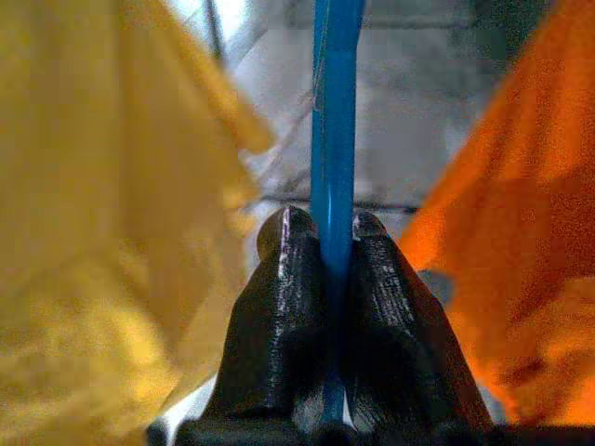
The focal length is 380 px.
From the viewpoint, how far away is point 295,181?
97.6cm

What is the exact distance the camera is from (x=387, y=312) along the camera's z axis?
61 mm

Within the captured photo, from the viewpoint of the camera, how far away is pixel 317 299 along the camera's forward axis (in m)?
0.06

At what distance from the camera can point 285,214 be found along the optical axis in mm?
80

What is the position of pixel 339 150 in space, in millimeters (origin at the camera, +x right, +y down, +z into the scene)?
(8, -13, 70)

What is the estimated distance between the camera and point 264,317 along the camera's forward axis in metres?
0.06

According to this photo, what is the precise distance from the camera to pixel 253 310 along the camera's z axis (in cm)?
6.2

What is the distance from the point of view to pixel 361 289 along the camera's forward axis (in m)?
0.07

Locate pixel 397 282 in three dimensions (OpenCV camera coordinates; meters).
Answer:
(0.017, 0.011, 0.066)

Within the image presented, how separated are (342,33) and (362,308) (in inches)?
1.92

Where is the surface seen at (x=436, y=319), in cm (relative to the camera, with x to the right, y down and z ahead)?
(2.3, 1.7, 6.2)

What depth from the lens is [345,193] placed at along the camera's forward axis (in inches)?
2.80

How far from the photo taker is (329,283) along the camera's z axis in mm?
74
